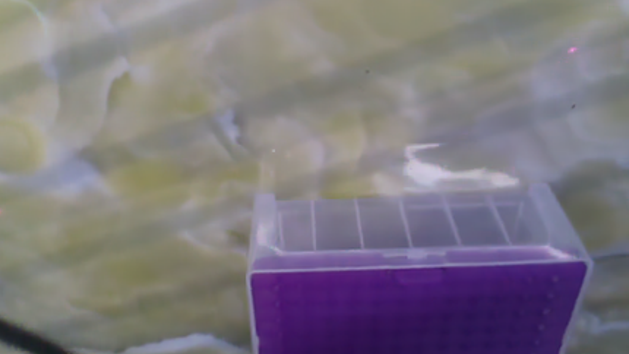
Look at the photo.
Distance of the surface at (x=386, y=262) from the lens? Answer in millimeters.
235 millimeters
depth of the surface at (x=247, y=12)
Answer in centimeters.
22.0 centimeters
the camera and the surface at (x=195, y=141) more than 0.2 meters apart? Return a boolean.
True
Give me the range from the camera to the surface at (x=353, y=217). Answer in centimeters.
27.3 centimeters
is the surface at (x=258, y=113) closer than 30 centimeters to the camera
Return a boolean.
True
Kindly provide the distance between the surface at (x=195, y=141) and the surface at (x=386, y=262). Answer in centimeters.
8.5 centimeters
